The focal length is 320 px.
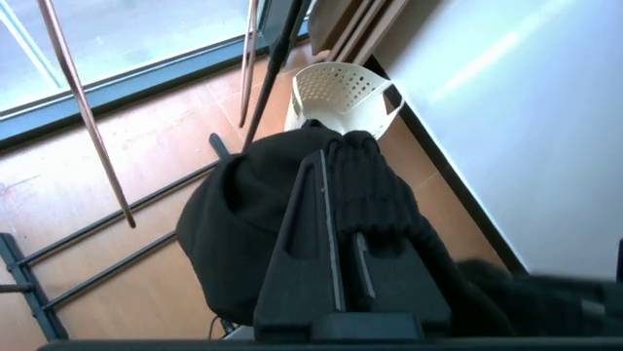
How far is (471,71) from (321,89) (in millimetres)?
640

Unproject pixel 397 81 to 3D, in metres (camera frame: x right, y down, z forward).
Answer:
(0.471, -0.501, 1.675)

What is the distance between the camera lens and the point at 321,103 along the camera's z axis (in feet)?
4.98

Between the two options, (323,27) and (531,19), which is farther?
(323,27)

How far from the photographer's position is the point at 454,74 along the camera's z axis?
55.14 inches

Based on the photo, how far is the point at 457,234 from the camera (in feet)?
5.14

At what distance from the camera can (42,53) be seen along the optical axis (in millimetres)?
990

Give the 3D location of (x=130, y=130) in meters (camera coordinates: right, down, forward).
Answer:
(-0.709, -0.183, 1.260)

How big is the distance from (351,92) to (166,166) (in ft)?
2.81

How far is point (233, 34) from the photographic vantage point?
4.874 ft

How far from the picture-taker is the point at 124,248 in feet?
3.66

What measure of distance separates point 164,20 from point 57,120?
0.53 metres

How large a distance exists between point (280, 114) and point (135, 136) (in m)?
0.63

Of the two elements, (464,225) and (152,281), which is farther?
(464,225)

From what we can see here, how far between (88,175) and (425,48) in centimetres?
150.4

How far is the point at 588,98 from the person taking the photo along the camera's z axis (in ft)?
3.43

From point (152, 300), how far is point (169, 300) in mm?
57

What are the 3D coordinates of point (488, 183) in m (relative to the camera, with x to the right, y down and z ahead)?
(0.853, 0.036, 1.497)

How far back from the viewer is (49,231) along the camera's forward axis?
1066mm

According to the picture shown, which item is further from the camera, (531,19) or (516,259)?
(516,259)

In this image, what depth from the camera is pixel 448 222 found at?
1574mm
